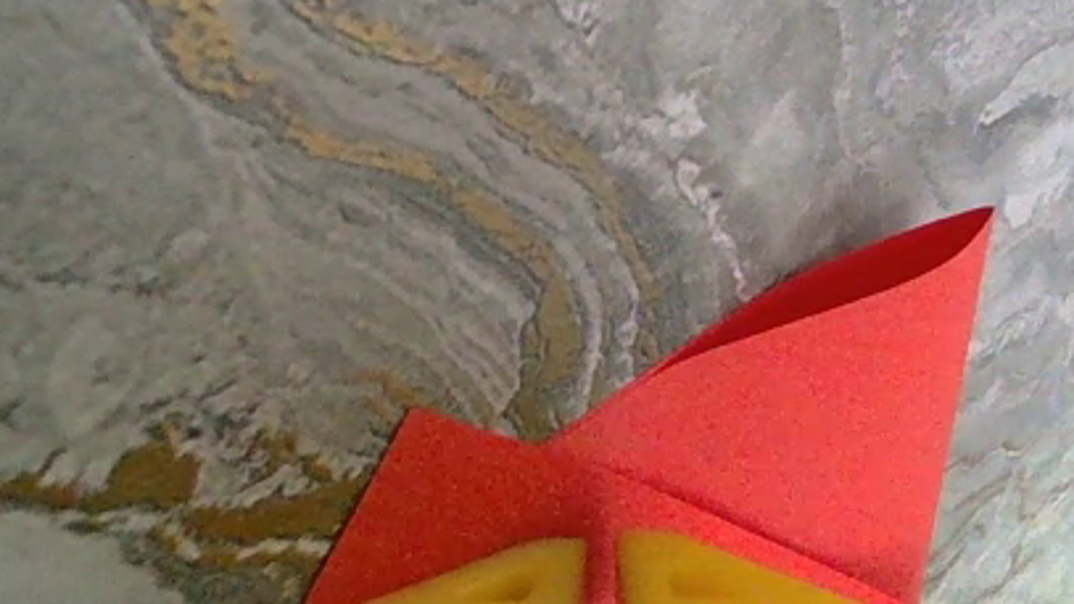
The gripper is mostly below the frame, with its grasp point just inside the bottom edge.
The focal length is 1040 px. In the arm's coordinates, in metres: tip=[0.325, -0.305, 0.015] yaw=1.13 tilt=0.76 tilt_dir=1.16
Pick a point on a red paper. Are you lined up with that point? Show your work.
Red paper: pixel (777, 410)
Where the gripper would land if lowered straight down: (573, 576)
Offset right in the picture: about 0.026 m
Offset up in the picture: about 0.007 m
Picture right, in the arm's axes = (cos(yaw), sin(yaw)) = (cos(1.13), sin(1.13)) = (0.427, 0.904)
Picture up, in the arm's axes = (-sin(yaw), cos(yaw)) = (-0.904, 0.427)
Move = offset right * picture right + offset up * picture up = 0.026 * (0.427, 0.904) + 0.007 * (-0.904, 0.427) = (0.005, 0.026) m
Target = tip + move = (0.325, -0.305) + (0.005, 0.026) = (0.330, -0.279) m
Distance to move = sqrt(0.005^2 + 0.026^2) = 0.026 m
Lined up (within 0.02 m)? 0.026 >= 0.02, so no
